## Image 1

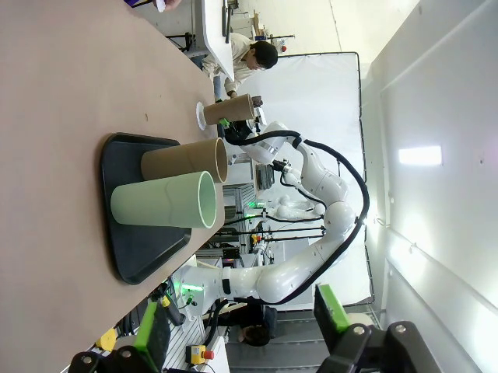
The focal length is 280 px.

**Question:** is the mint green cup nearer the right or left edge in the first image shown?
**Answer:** left

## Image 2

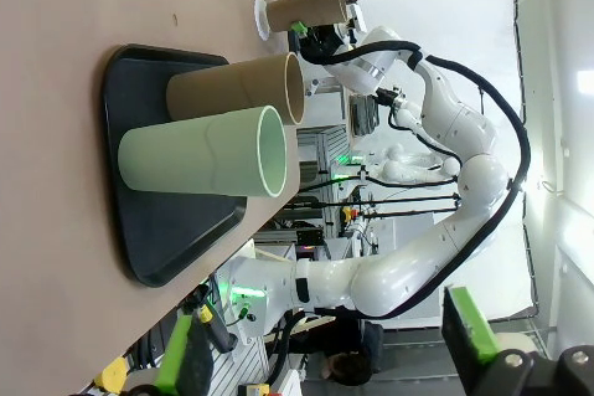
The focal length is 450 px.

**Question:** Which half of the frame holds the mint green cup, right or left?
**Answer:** left

